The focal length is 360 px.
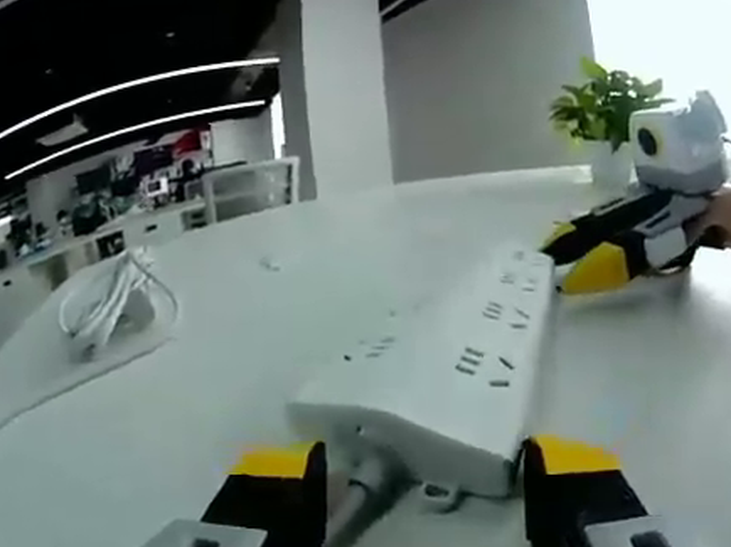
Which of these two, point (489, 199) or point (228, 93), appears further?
point (228, 93)

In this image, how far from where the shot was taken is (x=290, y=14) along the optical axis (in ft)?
8.510

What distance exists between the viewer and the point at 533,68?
210.7cm

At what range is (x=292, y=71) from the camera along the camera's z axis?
2803 mm

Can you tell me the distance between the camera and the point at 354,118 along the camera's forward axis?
116.95 inches

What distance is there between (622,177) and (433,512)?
958mm

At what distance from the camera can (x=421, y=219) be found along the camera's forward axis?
0.552m

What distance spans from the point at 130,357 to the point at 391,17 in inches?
160.99

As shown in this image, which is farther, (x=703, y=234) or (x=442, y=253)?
(x=442, y=253)

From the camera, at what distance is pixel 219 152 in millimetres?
5008

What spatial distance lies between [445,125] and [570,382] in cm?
327.1

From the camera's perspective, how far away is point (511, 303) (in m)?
0.169

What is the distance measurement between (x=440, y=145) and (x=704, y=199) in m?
3.249

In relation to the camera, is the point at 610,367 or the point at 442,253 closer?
the point at 610,367

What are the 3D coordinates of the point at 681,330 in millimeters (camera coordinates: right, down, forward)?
(200, 37, 159)

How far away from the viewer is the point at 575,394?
14.0cm

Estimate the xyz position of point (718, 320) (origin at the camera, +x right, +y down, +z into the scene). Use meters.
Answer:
(0.243, 0.033, 0.155)

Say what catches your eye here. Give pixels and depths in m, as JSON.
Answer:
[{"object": "power strip", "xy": [443, 367], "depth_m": 0.127}]
